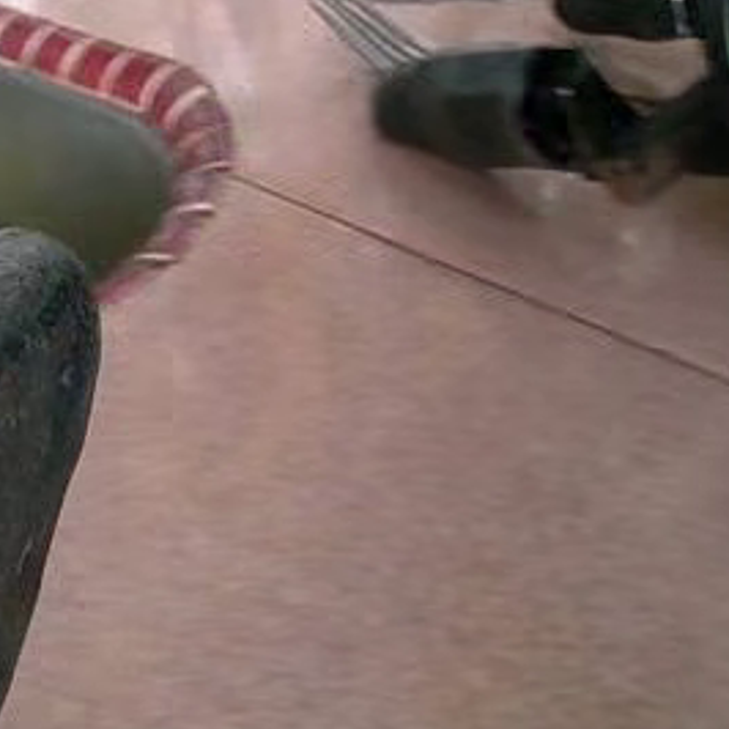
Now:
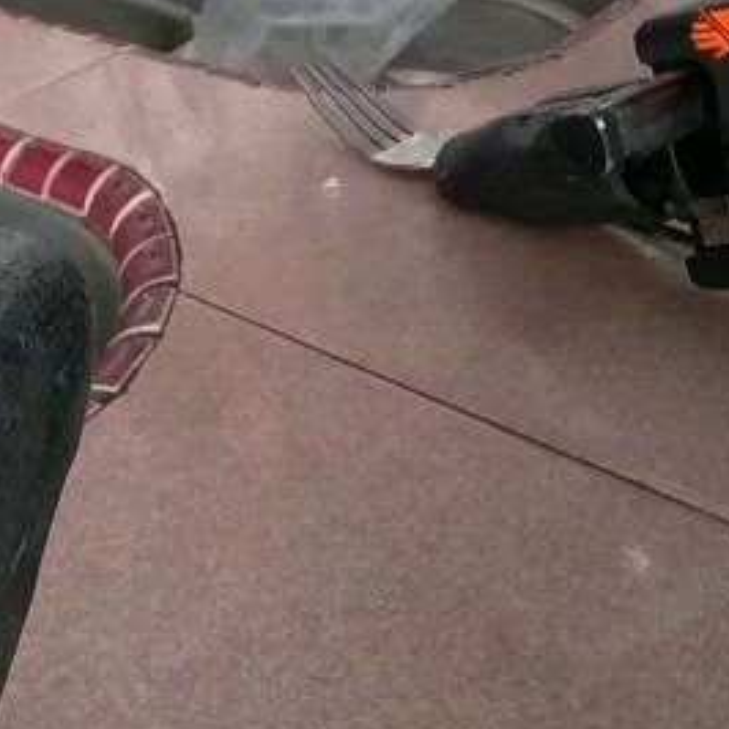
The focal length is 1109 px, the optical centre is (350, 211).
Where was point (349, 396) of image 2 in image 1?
[387, 269]
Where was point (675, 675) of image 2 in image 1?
[682, 513]
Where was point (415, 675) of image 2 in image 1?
[438, 504]
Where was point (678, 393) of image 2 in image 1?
[702, 275]
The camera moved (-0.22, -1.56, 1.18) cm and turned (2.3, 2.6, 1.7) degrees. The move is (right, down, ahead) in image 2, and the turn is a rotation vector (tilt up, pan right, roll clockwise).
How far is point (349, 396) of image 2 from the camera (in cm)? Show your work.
In image 1: (387, 269)
Lens distortion: small
Corrected for the turn = (387, 269) rotated by (-2.3, -2.6, -1.7) degrees = (339, 313)
Shift in y = 313 − 396 = -83 px
Pixels from centre = 313 − 211 = 102 px
Depth = (focal length × move down − pixels from centre × move ahead) / shift = (1109 × (-1.56) − 102 × 1.18) / (-83) = (-1730.04 − 120.36) / (-83) = -1850.4 / (-83) = 22.3 cm
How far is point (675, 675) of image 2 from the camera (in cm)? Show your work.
In image 1: (682, 513)
Lens distortion: small
Corrected for the turn = (682, 513) rotated by (-2.3, -2.6, -1.7) degrees = (641, 548)
Shift in y = 548 − 675 = -127 px
Pixels from centre = 548 − 211 = 337 px
Depth = (focal length × move down − pixels from centre × move ahead) / shift = (1109 × (-1.56) − 337 × 1.18) / (-127) = (-1730.04 − 397.66) / (-127) = -2127.7 / (-127) = 16.8 cm
